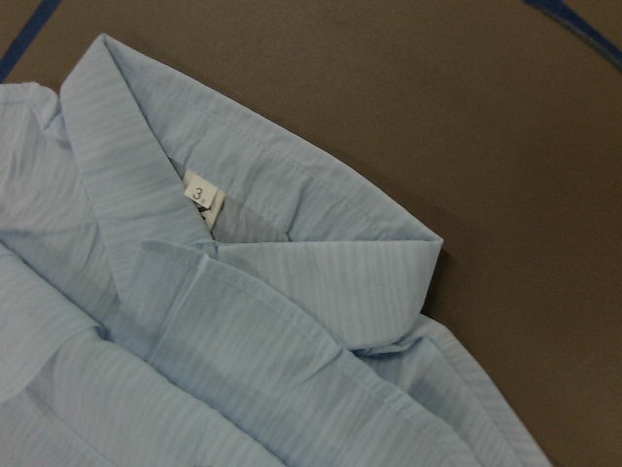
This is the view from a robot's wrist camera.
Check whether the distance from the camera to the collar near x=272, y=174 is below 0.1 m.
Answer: No.
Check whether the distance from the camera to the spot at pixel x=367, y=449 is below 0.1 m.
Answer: No.
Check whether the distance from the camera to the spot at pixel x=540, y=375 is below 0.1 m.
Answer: No.
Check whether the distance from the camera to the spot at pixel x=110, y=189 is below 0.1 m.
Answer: No.
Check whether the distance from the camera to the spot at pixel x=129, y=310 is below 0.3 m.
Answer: Yes.
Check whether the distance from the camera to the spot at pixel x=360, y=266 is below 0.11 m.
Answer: No.
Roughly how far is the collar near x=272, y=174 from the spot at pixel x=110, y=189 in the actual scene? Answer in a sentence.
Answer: The direct distance between the collar near x=272, y=174 and the spot at pixel x=110, y=189 works out to 0.088 m.
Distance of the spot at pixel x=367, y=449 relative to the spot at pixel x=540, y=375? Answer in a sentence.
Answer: From the spot at pixel x=540, y=375 to the spot at pixel x=367, y=449 it is 0.082 m.
